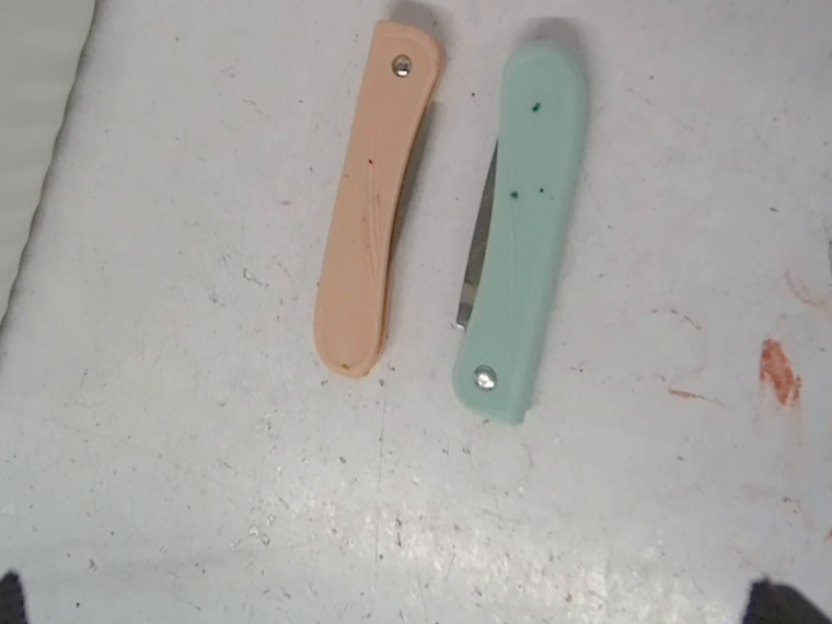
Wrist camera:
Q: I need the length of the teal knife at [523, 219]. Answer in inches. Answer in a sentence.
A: The longest measurement of the teal knife at [523, 219] is around 3.8 inches.
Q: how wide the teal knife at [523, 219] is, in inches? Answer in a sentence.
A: The teal knife at [523, 219] has a width of 0.9 inches.
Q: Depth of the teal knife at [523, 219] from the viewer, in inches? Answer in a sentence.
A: The estimated depth of the teal knife at [523, 219] from the camera is 7.7 inches.
